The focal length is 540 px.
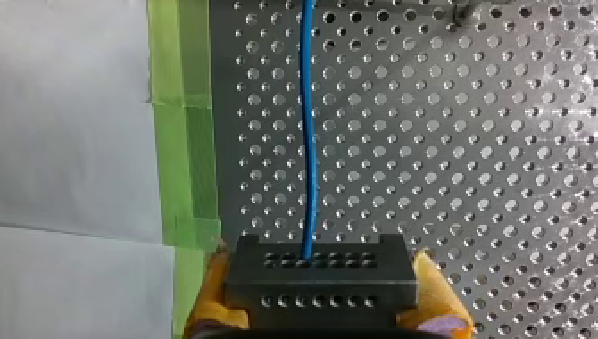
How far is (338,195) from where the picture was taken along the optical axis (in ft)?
1.41

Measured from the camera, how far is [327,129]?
0.42 meters

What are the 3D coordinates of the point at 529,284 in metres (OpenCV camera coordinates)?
(0.179, 0.089, 0.411)

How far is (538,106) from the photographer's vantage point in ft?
1.29

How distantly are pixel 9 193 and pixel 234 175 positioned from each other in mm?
214

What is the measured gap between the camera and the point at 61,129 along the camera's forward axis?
1.532 ft

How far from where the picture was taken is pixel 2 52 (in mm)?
467

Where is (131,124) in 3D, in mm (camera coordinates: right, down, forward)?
(-139, -37, 453)

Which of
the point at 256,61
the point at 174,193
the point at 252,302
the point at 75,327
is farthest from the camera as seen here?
the point at 75,327

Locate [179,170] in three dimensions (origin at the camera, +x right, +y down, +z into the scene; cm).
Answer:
(-9.9, 0.1, 45.0)

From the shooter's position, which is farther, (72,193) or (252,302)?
(72,193)

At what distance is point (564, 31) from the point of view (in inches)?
15.07

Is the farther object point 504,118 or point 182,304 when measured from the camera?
point 182,304

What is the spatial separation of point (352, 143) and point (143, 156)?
0.575ft

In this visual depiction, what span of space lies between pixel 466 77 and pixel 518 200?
10.1 cm

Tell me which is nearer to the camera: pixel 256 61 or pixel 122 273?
pixel 256 61

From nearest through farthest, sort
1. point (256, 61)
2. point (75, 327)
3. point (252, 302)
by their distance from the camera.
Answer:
point (252, 302)
point (256, 61)
point (75, 327)

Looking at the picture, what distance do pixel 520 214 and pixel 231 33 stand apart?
0.26 meters

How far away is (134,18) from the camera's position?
440 mm

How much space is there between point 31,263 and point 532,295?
17.13 inches

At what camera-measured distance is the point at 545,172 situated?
397 mm

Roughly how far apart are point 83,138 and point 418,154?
0.28m

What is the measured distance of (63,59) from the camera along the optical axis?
0.46 metres
